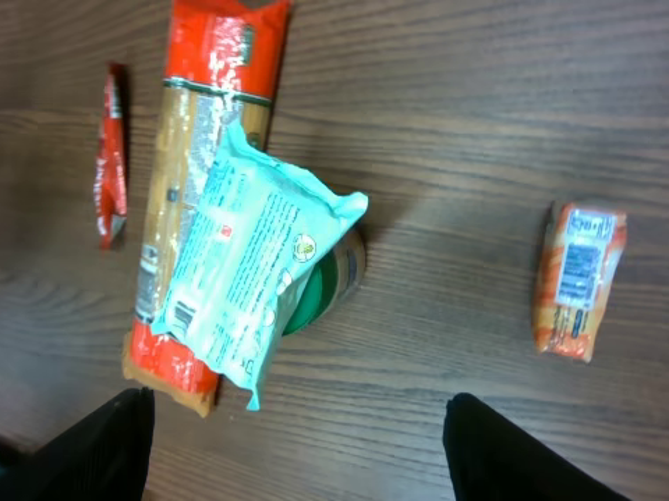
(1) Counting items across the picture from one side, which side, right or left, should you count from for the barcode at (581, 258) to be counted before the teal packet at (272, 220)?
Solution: Right
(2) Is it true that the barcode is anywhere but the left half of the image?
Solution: Yes
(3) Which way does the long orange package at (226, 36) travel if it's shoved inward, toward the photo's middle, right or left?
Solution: Right
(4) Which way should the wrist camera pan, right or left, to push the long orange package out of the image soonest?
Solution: Right
